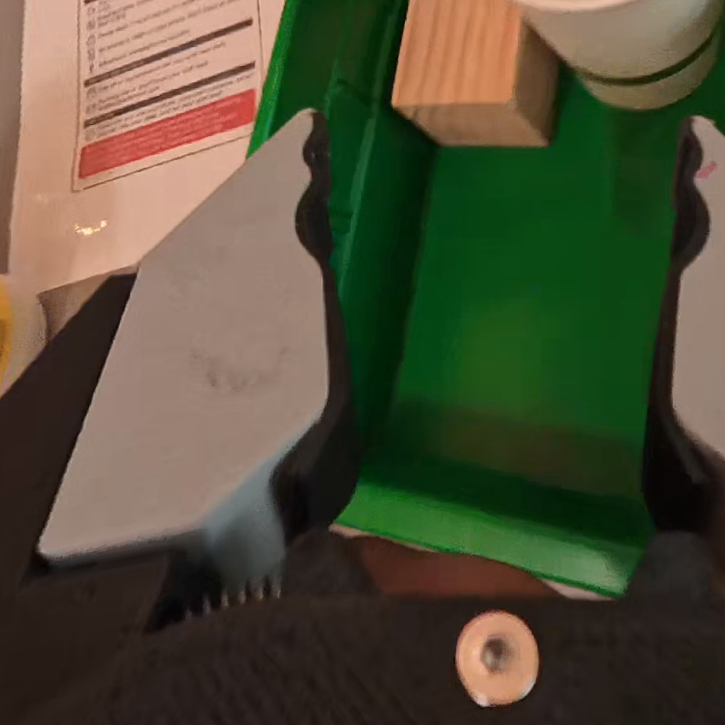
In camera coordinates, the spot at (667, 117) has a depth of 25cm.
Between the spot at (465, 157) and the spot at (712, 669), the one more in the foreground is the spot at (712, 669).
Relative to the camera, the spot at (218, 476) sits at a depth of 8cm.
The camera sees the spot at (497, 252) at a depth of 28cm.
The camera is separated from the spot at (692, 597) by 6cm.
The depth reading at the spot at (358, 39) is 24cm.
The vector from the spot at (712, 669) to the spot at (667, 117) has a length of 25cm.
